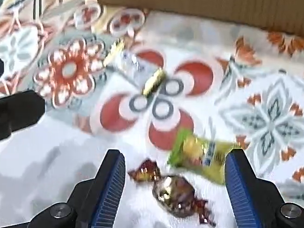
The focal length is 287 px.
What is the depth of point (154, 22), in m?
0.28
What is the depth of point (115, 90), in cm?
23.7
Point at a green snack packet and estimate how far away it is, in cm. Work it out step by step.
Pixel: (202, 155)
Endpoints: (197, 174), (209, 139)
Size in pixels = √((209 - 197)² + (174 - 139)²) = 37 px
Real size ≈ 2.4 cm
Distance = focal length × real size / size in pixels = 287 × 2.4 / 37 = 18.6 cm
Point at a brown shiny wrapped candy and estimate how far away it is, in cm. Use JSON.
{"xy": [175, 194], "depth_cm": 16.6}
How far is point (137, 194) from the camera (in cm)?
18.4
